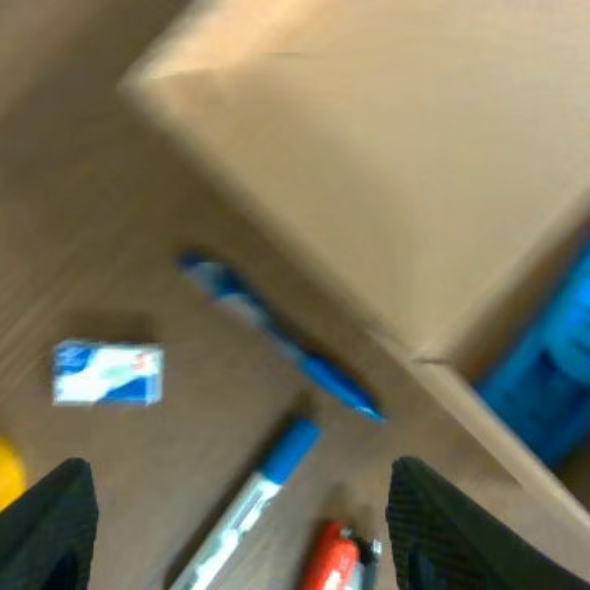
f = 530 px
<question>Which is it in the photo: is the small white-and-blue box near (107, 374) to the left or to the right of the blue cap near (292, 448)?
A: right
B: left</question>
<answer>B</answer>
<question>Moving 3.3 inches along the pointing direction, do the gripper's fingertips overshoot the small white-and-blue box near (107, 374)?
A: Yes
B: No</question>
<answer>B</answer>
